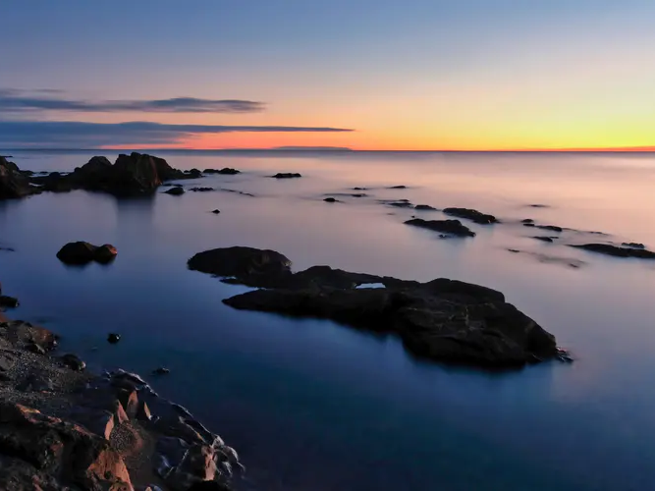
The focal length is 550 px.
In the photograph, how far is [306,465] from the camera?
14.7 m

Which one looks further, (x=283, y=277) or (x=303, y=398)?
(x=283, y=277)

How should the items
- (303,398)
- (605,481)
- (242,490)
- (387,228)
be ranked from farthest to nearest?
(387,228) → (303,398) → (605,481) → (242,490)

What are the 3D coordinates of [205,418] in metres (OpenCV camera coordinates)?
(-3.78, 5.37, 16.67)

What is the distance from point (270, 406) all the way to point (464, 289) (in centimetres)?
1377

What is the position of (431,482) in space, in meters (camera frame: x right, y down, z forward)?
(2.79, 6.39, 14.94)

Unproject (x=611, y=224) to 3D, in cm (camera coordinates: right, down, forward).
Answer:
(3419, -254, 6867)

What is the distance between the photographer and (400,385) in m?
21.1

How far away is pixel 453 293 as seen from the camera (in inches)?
1105

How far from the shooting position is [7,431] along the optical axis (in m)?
10.3

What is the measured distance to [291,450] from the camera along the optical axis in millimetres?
15449

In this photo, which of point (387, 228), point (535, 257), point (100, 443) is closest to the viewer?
point (100, 443)

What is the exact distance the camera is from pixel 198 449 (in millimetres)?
13965

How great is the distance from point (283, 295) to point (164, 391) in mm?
11457

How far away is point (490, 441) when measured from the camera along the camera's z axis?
1743cm

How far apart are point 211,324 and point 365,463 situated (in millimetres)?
13003

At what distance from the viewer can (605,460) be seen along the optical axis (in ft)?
55.7

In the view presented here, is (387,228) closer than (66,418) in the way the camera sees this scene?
No

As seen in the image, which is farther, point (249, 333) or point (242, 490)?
point (249, 333)

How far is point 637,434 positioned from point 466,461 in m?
6.87

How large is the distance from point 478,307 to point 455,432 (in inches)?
349

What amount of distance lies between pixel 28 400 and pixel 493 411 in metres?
14.8

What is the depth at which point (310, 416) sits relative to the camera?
17709 millimetres
